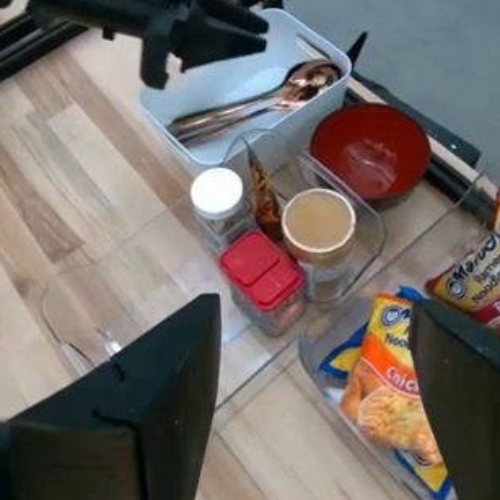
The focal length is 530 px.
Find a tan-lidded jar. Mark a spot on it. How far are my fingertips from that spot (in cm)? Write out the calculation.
Where the fingertips would meet: at (321, 319), depth ≈ 10.9 cm
Tan-lidded jar: at (318, 210), depth ≈ 42.9 cm
Ahead = object depth - fingertip depth = 42.9 - 10.9 = 32.0 cm
Right of the fingertips ≈ 2.9 cm
Down from the fingertips ≈ -3.3 cm
Straight-line distance = √(ahead² + right² + down²) = √(32.0² + 2.9² + (-3.3)²) = 32.3 cm
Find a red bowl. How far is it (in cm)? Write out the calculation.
Pixel: (372, 147)
Opposite edges: (333, 113), (417, 183)
Apparent span = √((417 - 333)² + (183 - 113)²) = 109 px
Physical span ≈ 11.2 cm
Distance = focal length × physical span / apparent span = 530 × 11.2 / 109 = 54.5 cm
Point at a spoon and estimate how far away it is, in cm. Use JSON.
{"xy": [313, 74], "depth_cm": 55.1}
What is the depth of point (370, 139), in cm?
54.1
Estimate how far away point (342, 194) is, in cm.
45.0
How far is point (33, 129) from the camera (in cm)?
65.4
